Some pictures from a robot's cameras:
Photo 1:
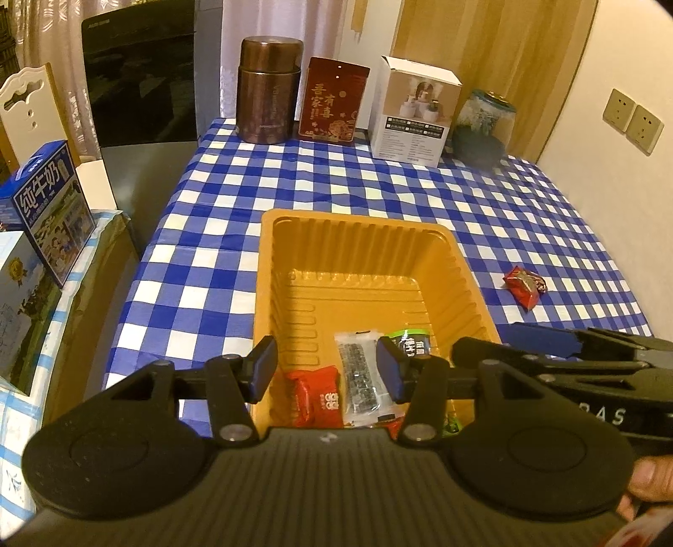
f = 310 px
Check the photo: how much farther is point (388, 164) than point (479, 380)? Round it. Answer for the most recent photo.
Approx. 0.48 m
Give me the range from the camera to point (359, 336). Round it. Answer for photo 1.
Approx. 0.28 m
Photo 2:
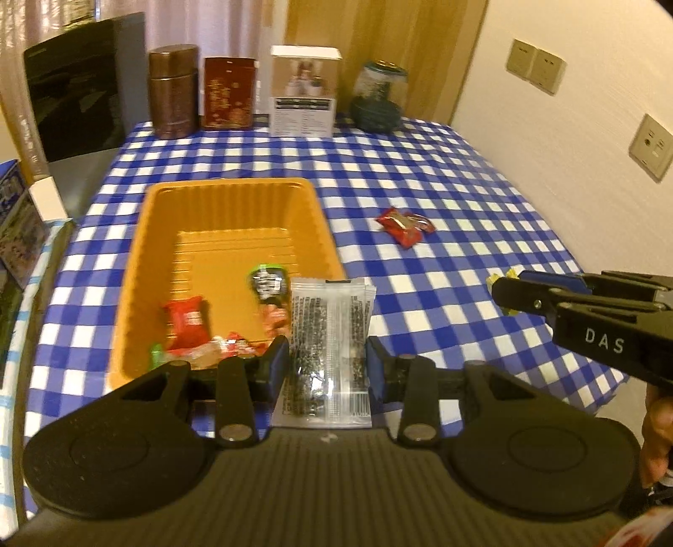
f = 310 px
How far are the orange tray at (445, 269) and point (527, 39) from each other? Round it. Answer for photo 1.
Approx. 0.64 m
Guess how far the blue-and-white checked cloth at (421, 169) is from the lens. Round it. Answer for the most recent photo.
Approx. 0.60 m
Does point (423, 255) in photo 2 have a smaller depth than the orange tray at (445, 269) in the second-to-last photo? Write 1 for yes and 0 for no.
0
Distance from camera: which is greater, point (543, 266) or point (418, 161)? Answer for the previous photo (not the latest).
Point (418, 161)
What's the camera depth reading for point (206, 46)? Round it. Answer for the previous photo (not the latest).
Approx. 0.61 m
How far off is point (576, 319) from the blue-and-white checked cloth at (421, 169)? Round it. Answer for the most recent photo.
Approx. 0.55 m
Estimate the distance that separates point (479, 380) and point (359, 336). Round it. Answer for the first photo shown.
Approx. 0.20 m
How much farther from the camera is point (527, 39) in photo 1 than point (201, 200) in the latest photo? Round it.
0.09 m
